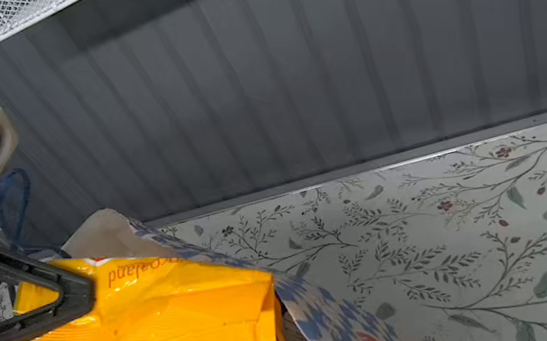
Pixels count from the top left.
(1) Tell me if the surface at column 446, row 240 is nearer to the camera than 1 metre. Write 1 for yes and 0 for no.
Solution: 1
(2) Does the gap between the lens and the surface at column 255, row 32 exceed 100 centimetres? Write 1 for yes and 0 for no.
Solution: 0
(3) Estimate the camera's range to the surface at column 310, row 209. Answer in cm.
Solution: 63.3 centimetres
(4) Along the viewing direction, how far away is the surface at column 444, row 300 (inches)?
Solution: 18.1 inches
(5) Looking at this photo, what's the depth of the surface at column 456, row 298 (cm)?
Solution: 45.6 centimetres
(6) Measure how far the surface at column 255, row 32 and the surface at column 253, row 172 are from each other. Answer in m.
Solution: 0.216 metres
